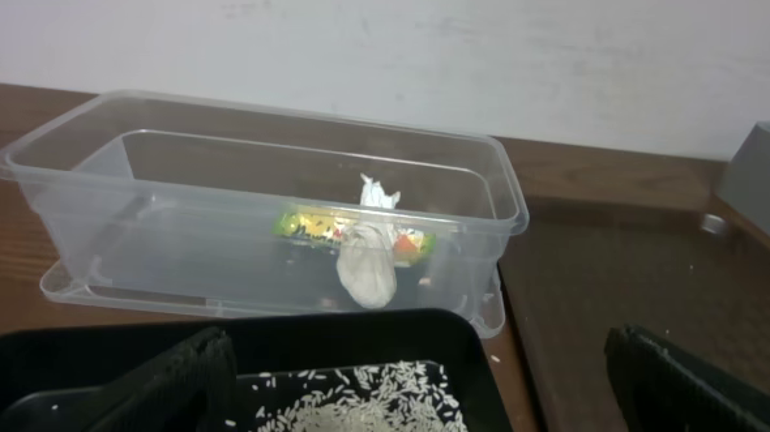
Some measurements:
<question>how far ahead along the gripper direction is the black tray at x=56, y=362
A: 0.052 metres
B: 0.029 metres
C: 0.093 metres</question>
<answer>C</answer>
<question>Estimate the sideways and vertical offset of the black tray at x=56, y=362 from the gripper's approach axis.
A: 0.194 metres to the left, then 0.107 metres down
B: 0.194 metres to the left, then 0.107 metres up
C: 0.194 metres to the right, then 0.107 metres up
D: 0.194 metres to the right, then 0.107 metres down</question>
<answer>A</answer>
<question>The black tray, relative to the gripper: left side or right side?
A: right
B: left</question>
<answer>B</answer>
